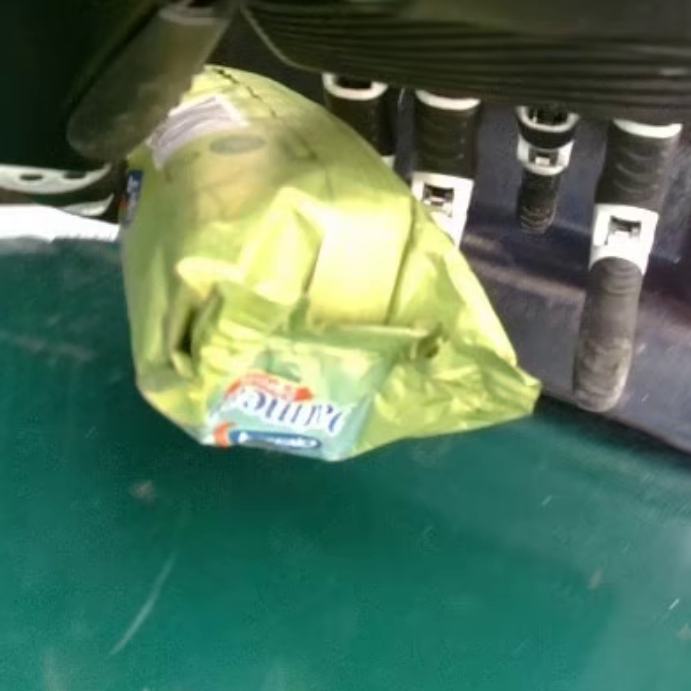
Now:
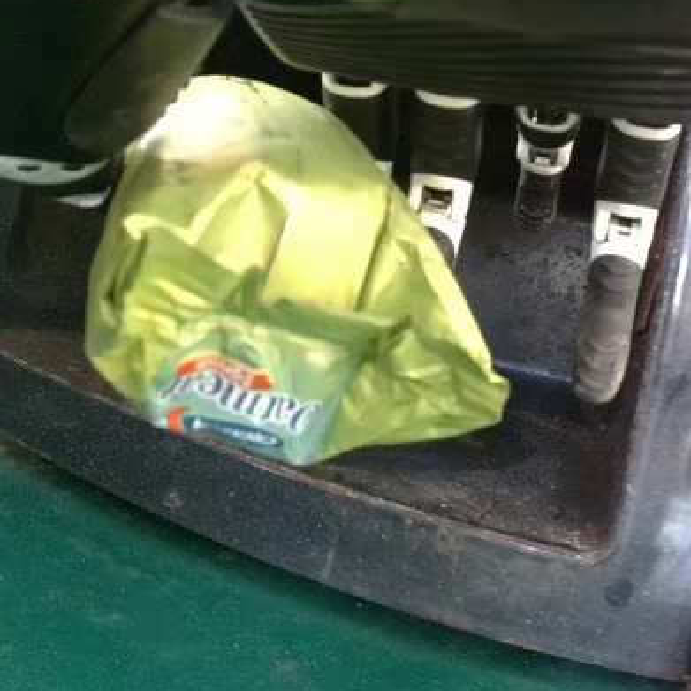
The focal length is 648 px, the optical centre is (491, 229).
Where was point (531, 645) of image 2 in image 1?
[647, 418]
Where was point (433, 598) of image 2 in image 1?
[568, 368]
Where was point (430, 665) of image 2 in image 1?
[559, 427]
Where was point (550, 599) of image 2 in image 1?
[669, 375]
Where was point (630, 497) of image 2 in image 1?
out of view
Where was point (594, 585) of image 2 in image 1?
out of view
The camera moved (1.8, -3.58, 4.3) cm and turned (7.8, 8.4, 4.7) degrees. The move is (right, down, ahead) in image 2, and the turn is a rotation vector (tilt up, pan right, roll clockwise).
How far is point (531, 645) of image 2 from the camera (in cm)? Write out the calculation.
In image 1: (647, 418)
Lens distortion: too large to triangulate
Estimated depth ≈ 17.8 cm
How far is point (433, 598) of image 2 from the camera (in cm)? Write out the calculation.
In image 1: (568, 368)
Lens distortion: too large to triangulate
Estimated depth ≈ 18.6 cm
